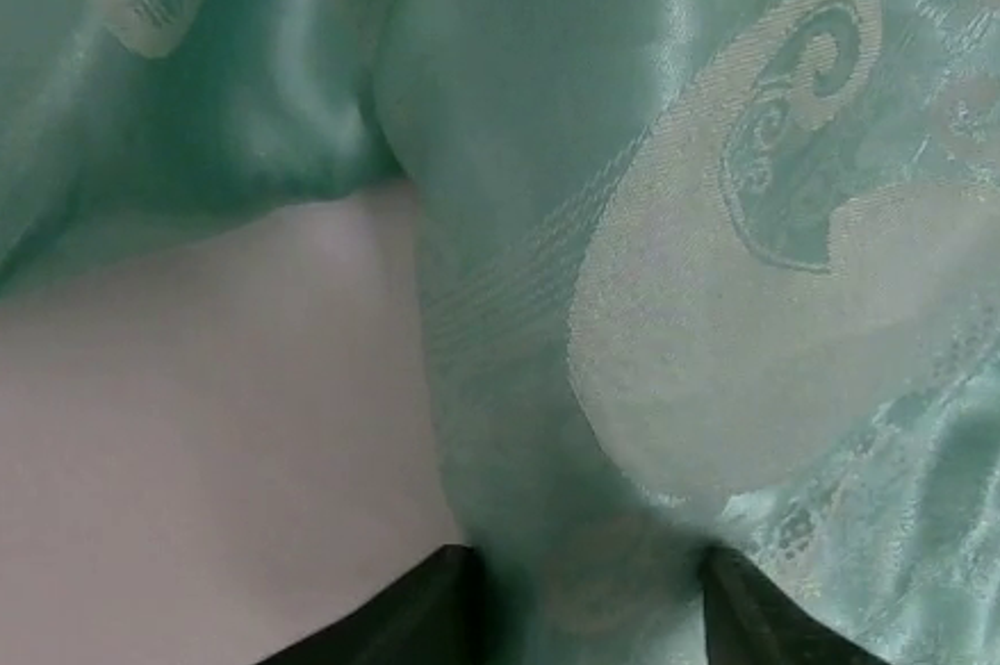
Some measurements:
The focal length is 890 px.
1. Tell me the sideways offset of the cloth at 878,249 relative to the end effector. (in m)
0.041 m right.
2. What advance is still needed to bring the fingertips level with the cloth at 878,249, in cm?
1.8 cm.
